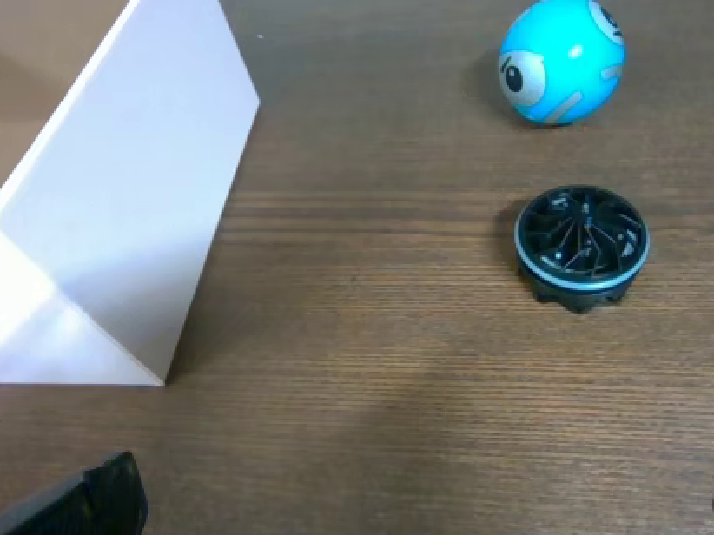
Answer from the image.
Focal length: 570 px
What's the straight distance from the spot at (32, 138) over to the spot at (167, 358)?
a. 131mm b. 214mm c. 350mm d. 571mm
b
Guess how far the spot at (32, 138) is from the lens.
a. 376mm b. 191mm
a
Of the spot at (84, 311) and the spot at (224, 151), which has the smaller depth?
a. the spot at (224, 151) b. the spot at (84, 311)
b
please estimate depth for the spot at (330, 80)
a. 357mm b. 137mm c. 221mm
a
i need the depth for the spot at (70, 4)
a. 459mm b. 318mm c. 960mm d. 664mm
b
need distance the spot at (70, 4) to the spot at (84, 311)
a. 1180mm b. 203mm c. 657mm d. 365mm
b
